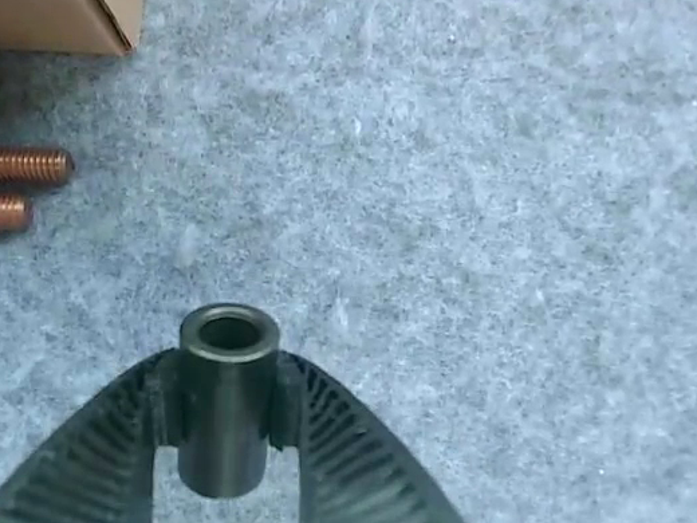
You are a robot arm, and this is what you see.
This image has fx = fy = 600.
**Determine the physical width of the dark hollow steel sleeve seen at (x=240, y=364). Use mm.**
~17 millimeters.

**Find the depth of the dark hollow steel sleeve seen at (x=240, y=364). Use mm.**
~106 millimeters.

